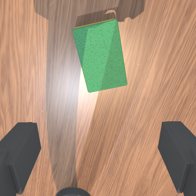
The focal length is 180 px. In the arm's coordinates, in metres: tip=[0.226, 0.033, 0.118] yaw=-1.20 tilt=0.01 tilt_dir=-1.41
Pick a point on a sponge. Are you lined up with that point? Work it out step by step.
Sponge: at (101, 55)
Where the gripper would land: (97, 58)
Gap right in the picture ≈ 0.005 m
Gap up in the picture ≈ 0.005 m
Picture right, in the arm's axes = (cos(yaw), sin(yaw)) = (cos(-1.20), sin(-1.20)) = (0.362, -0.932)
Picture up, in the arm's axes = (-sin(yaw), cos(yaw)) = (0.932, 0.362)
Move = gap right × picture right + gap up × picture up = 0.005 × (0.362, -0.932) + 0.005 × (0.932, 0.362) = (0.006, -0.003) m
New position = tip + move = (0.226, 0.033) + (0.006, -0.003) = (0.232, 0.030) m
Length of the move = √(0.006² + (-0.003)²) = 0.007 m
Lined up (within 0.02 m)? 0.007 < 0.02, so yes
